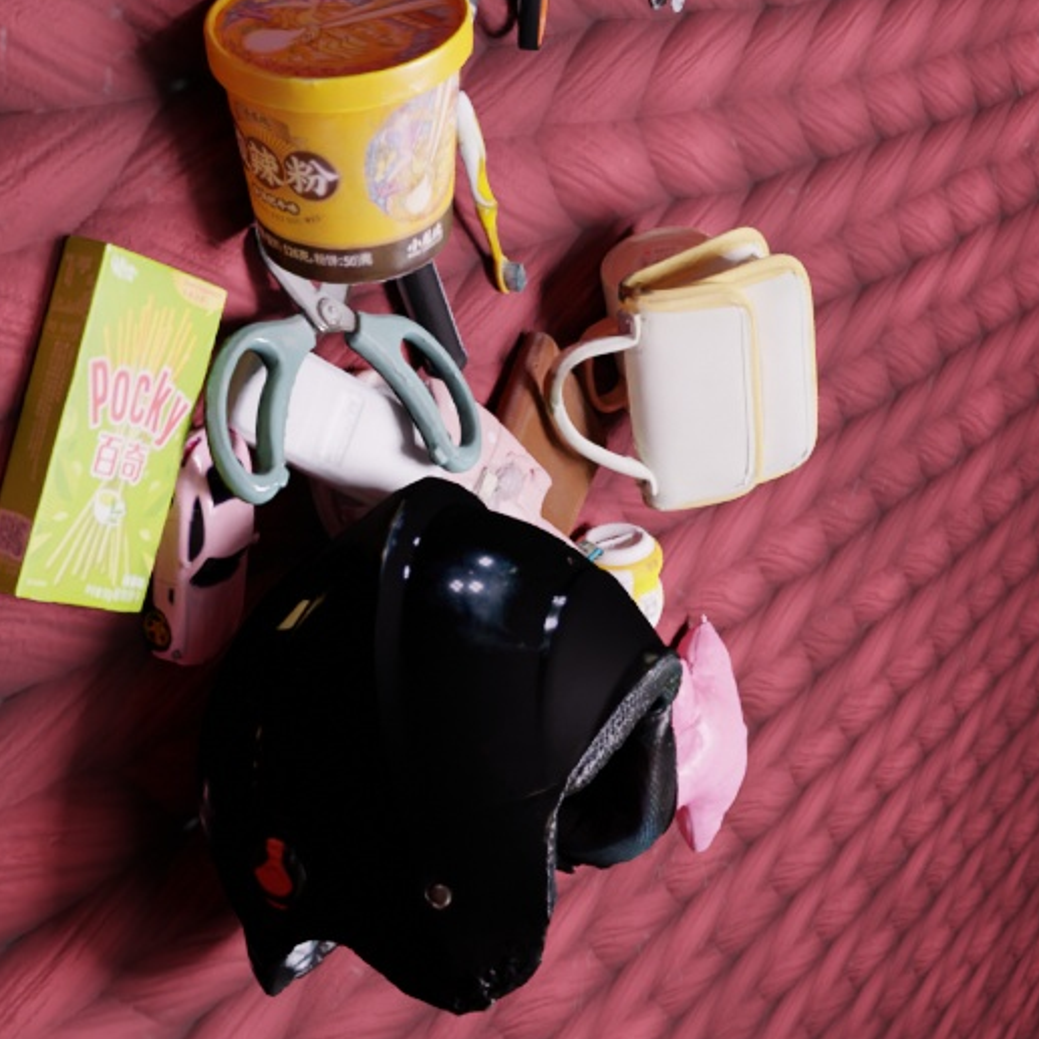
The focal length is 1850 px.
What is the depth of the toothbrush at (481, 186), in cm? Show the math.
Opposite edges: (459, 96), (521, 291)
True size across the line of sight ≈ 11.3 cm
Apparent size = √((521 - 459)² + (291 - 96)²) = 205 px
Distance = focal length × true size / apparent size = 1850 × 11.3 / 205 = 102.0 cm
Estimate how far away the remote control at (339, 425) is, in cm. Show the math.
Opposite edges: (228, 418), (449, 472)
True size across the line of sight ≈ 11.5 cm
Apparent size = √((449 - 228)² + (472 - 418)²) = 228 px
Distance = focal length × true size / apparent size = 1850 × 11.5 / 228 = 93.3 cm
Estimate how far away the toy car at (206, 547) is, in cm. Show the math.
Opposite edges: (205, 436), (153, 655)
True size across the line of sight ≈ 10.9 cm
Apparent size = √((205 - 153)² + (655 - 436)²) = 225 px
Distance = focal length × true size / apparent size = 1850 × 10.9 / 225 = 89.6 cm
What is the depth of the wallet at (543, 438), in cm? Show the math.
Opposite edges: (528, 331), (566, 535)
True size across the line of sight ≈ 13.0 cm
Apparent size = √((566 - 528)² + (535 - 331)²) = 208 px
Distance = focal length × true size / apparent size = 1850 × 13.0 / 208 = 115.6 cm
